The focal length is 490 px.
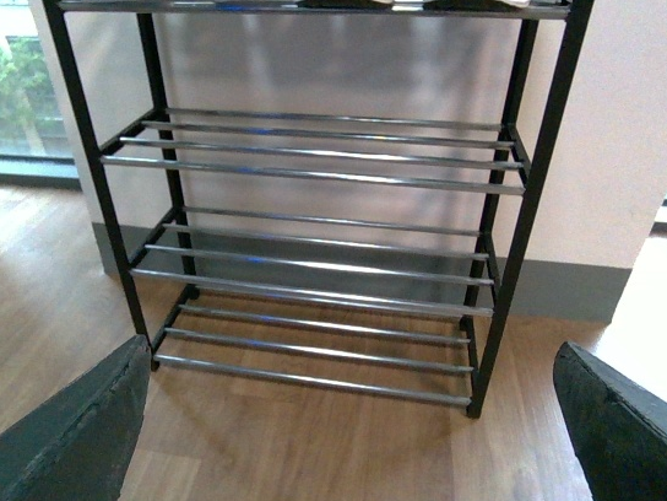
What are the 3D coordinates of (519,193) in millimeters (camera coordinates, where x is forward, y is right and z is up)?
(539, 202, 62)

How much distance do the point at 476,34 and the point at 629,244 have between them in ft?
1.359

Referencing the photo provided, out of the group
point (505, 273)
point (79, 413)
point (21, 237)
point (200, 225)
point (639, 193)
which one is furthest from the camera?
point (21, 237)

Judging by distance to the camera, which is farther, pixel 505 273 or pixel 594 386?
pixel 505 273

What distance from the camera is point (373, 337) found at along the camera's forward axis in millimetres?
831

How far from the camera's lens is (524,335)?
827 mm

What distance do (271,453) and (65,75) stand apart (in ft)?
1.710

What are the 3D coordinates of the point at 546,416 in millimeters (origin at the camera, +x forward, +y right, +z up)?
(702, 300, -235)

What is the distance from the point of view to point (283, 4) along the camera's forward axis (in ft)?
1.406

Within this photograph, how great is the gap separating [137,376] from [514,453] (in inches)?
26.44

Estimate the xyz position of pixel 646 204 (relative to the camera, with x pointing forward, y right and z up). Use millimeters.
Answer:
(729, 459, 68)

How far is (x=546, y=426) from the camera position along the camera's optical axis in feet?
2.259

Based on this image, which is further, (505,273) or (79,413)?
(505,273)

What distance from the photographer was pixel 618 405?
8.2 cm

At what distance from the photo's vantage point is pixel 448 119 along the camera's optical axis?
69.4 cm

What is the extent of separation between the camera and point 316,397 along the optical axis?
2.379 feet

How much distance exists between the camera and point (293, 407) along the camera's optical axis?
710 millimetres

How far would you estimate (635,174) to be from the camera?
70.1 centimetres

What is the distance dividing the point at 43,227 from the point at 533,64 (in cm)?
112.6

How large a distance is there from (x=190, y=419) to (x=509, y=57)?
2.156 ft

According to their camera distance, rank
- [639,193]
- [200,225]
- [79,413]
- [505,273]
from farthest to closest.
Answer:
[200,225] → [639,193] → [505,273] → [79,413]

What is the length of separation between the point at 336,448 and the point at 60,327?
0.546 meters
